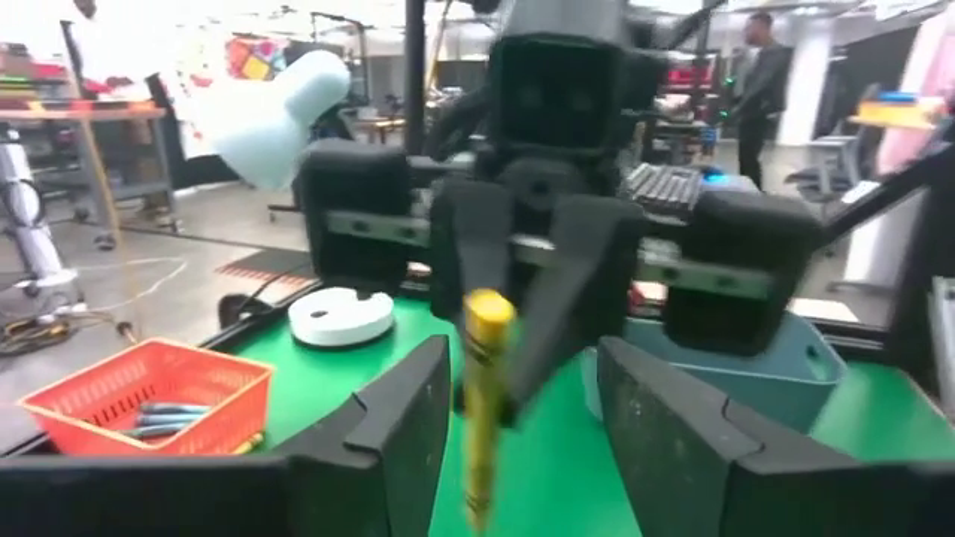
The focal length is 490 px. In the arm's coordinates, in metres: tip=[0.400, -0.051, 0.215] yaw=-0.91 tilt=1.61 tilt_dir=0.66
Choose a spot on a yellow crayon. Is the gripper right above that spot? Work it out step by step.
Yellow crayon: pixel (488, 311)
Where the gripper would land: (524, 384)
Gap right in the picture ≈ -0.010 m
Gap up in the picture ≈ -0.003 m
Picture right, in the arm's axes = (cos(yaw), sin(yaw)) = (cos(-0.91), sin(-0.91)) = (0.614, -0.790)
Picture up, in the arm's axes = (-sin(yaw), cos(yaw)) = (0.790, 0.614)
Move = gap right × picture right + gap up × picture up = -0.010 × (0.614, -0.790) + (-0.003) × (0.790, 0.614) = (-0.009, 0.006) m
Target = tip + move = (0.400, -0.051) + (-0.009, 0.006) = (0.391, -0.045) m
Length of the move = √((-0.009)² + 0.006²) = 0.011 m
Lined up (within 0.02 m)? 0.011 < 0.02, so yes
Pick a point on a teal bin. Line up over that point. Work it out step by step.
Teal bin: pixel (784, 381)
Where the gripper would land: (524, 384)
Gap right in the picture ≈ 0.220 m
Gap up in the picture ≈ 0.218 m
Picture right, in the arm's axes = (cos(yaw), sin(yaw)) = (cos(-0.91), sin(-0.91)) = (0.614, -0.790)
Picture up, in the arm's axes = (-sin(yaw), cos(yaw)) = (0.790, 0.614)
Move = gap right × picture right + gap up × picture up = 0.220 × (0.614, -0.790) + 0.218 × (0.790, 0.614) = (0.307, -0.040) m
Target = tip + move = (0.400, -0.051) + (0.307, -0.040) = (0.707, -0.091) m
Length of the move = √(0.307² + (-0.040)²) = 0.310 m
Lined up already (within 0.02 m)? 0.310 ≥ 0.02, so no
